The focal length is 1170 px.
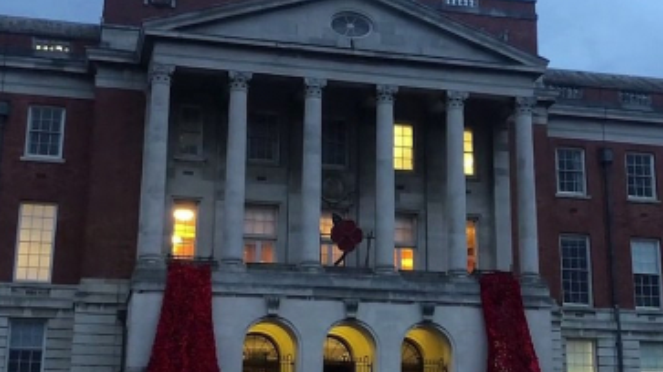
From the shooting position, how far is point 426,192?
46112 mm

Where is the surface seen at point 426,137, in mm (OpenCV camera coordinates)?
(3783, -1929, 46652)

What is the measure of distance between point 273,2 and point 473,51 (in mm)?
7906

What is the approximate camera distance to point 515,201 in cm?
4565

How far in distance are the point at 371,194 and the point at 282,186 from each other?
3.48 metres

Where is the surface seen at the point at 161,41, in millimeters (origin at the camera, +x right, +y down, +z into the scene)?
(-6013, -5146, 41615)

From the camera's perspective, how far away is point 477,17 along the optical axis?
159ft

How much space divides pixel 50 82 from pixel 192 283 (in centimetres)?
1154

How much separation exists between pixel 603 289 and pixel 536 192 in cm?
502

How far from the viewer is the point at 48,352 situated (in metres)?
43.3

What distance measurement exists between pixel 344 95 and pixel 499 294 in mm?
10110

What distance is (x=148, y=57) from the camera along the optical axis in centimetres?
4315

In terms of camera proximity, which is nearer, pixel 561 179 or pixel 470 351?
pixel 470 351

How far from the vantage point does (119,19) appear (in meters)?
45.2

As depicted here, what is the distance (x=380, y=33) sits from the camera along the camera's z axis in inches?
1721

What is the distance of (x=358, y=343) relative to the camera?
4230 cm

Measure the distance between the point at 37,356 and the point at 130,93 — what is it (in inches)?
403

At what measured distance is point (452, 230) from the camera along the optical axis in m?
42.8

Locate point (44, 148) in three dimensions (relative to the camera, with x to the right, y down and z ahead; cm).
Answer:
(-1095, -144, 4519)

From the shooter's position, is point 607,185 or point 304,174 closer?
point 304,174

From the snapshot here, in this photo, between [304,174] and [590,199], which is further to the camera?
[590,199]
